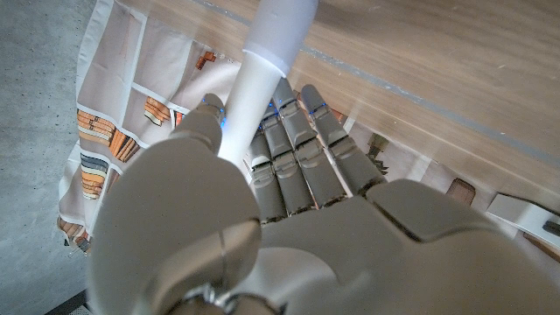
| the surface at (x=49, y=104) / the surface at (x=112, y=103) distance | 0.237 metres |
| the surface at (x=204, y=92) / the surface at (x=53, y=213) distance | 0.977 metres |
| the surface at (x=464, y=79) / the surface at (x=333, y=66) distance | 0.129 metres |
